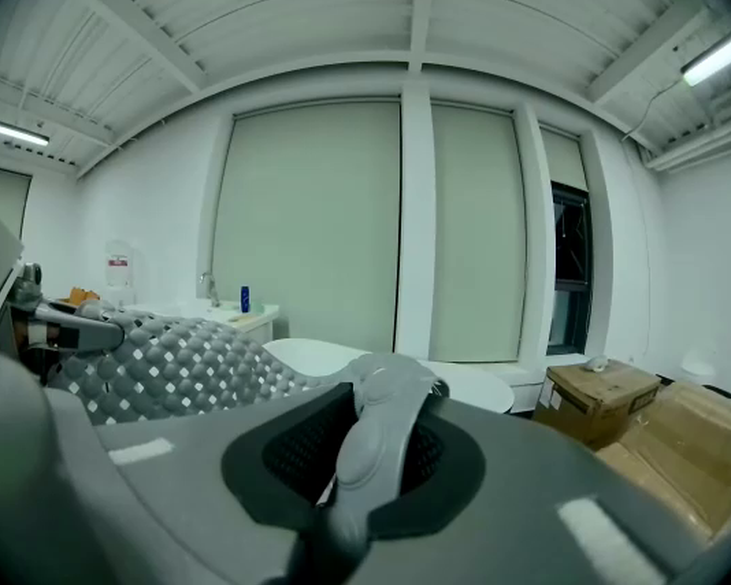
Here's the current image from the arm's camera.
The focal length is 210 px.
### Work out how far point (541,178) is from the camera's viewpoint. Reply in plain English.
It's 1.02 m away.

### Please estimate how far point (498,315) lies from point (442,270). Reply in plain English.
About 0.52 m, straight-line.

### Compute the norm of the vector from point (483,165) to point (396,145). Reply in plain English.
About 0.64 m apart.

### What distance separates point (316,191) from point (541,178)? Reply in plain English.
They're about 1.54 m apart.

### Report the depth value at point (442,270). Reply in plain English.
It's roughly 1.29 m from the lens.

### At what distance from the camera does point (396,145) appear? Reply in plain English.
The depth is 1.25 m.

